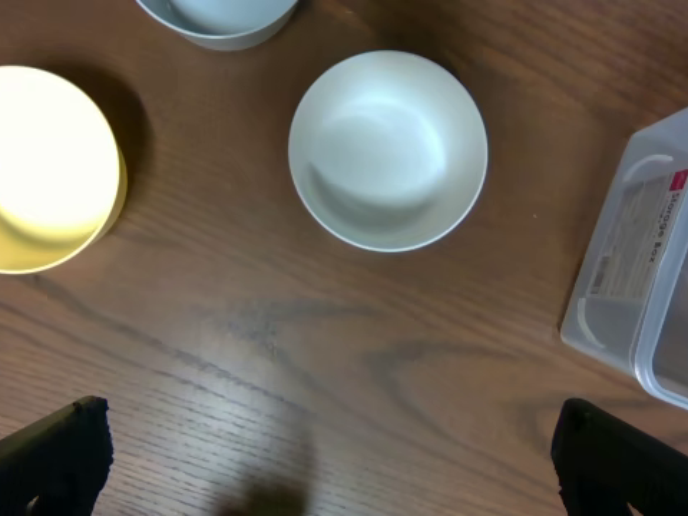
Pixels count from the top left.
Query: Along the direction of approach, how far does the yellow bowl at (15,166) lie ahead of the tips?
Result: ~22.9 cm.
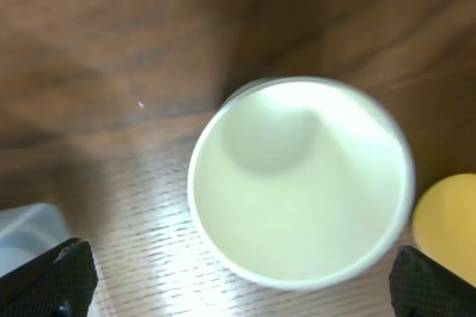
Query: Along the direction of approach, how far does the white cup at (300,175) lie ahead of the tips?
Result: ~11.4 cm.
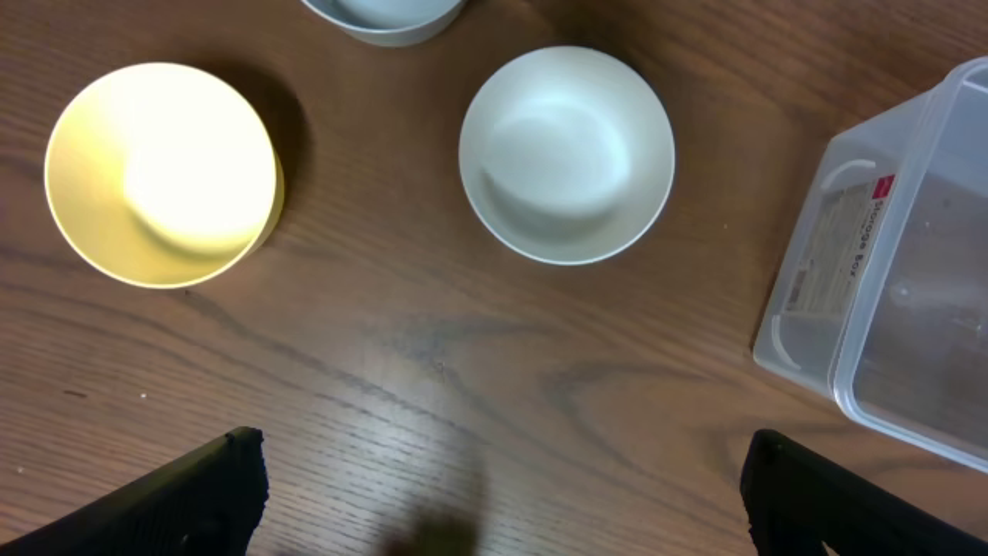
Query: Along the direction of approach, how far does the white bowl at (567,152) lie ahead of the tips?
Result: ~25.1 cm.
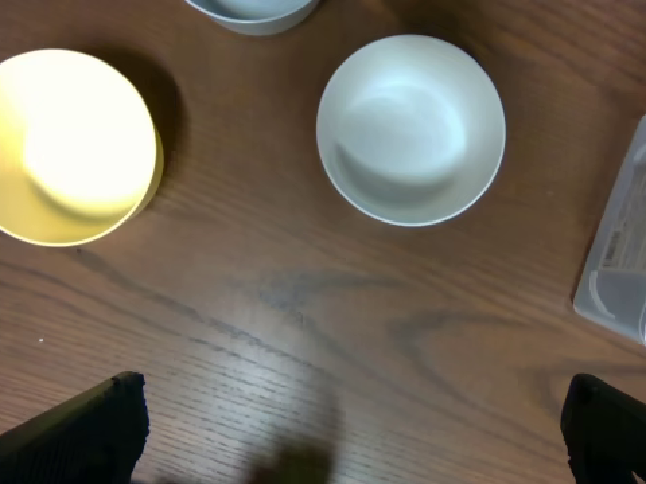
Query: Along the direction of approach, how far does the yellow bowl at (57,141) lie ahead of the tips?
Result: ~23.2 cm.
